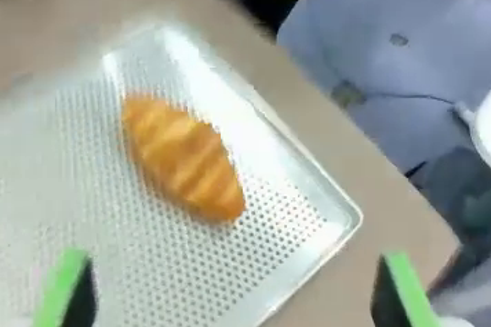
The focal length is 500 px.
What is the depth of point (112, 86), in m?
0.483
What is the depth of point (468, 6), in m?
2.291
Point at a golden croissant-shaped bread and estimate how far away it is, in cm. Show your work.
Location: (181, 152)
Edges: (129, 97), (239, 215)
Size in the image = √((239 − 129)² + (215 − 97)²) = 161 px
Real size ≈ 14.5 cm
Depth = focal length × real size ÷ size in the image = 500 × 14.5 ÷ 161 = 45.0 cm
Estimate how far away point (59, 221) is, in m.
0.401
